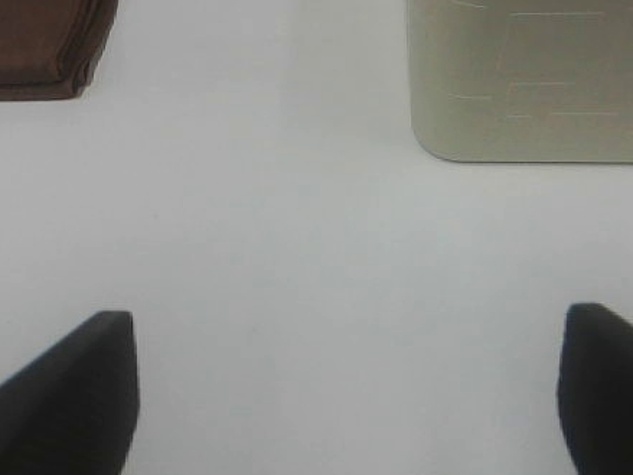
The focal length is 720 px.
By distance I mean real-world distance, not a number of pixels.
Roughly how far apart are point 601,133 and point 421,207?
117mm

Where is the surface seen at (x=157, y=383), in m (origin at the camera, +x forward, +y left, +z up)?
(0.392, 0.083, -0.076)

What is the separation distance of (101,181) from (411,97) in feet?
0.68

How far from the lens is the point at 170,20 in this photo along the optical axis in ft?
1.86

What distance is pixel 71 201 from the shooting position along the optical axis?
46.5 cm

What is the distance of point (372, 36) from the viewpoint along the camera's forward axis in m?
0.55

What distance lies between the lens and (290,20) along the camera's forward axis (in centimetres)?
56.3

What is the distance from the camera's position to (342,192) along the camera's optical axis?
0.46 meters

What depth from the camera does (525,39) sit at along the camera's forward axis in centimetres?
36.3

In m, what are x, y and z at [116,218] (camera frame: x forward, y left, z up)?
(0.456, 0.125, 0.012)

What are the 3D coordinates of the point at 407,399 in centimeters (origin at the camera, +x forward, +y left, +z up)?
(38.0, -4.7, -8.3)

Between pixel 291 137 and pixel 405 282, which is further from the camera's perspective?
pixel 291 137

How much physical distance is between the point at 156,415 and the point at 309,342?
0.09m

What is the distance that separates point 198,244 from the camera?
1.451 feet

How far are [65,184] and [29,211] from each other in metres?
0.03

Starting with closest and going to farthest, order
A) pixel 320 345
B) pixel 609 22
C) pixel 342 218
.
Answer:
pixel 609 22 < pixel 320 345 < pixel 342 218

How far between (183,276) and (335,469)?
0.463 feet

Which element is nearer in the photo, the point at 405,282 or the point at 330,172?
the point at 405,282

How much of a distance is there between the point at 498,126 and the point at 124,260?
237 mm

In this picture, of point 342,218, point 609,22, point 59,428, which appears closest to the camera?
point 59,428

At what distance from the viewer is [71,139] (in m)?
0.50

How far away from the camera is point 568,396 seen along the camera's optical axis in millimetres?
119

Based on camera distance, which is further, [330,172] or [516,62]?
[330,172]
